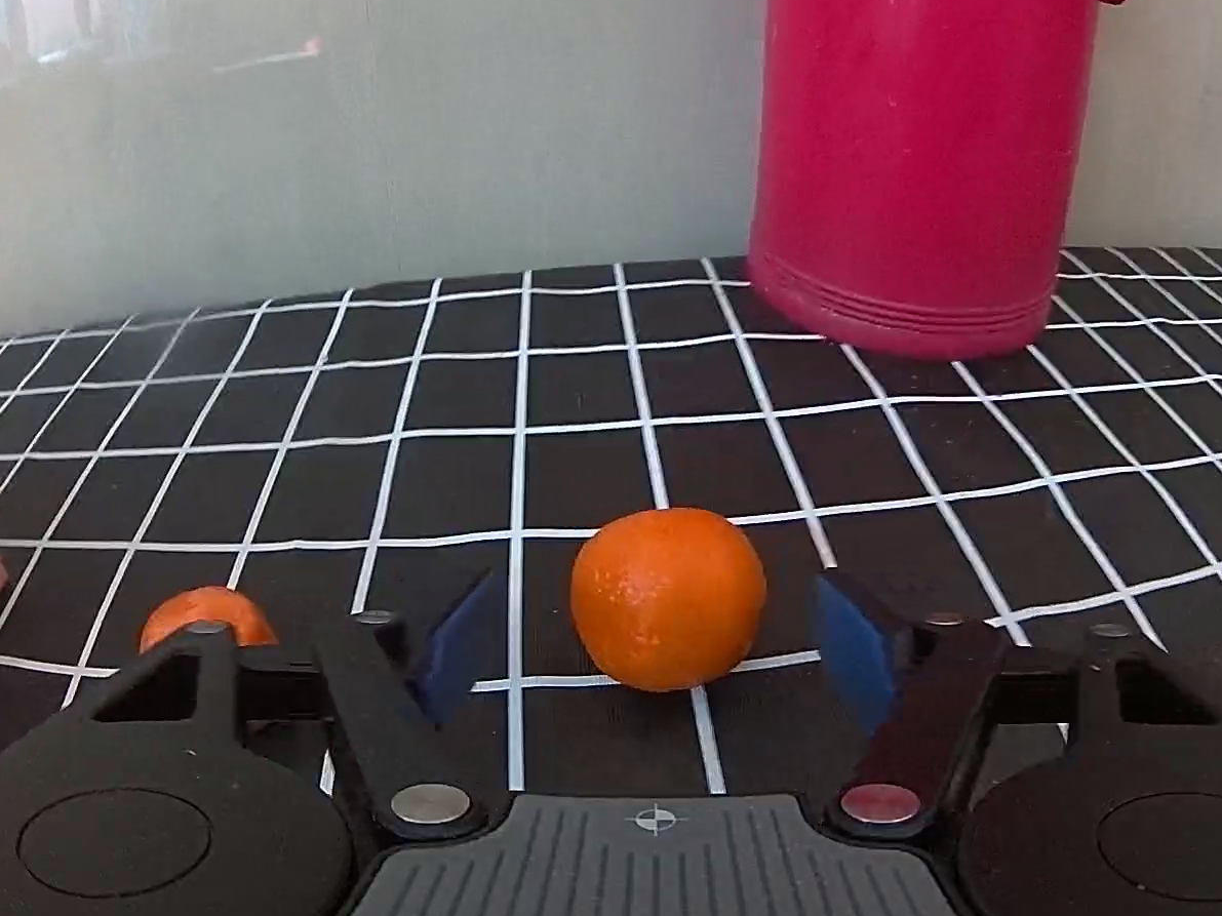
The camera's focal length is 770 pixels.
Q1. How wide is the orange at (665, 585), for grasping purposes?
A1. 3.8 centimetres.

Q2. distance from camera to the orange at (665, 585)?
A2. 13.8 centimetres.

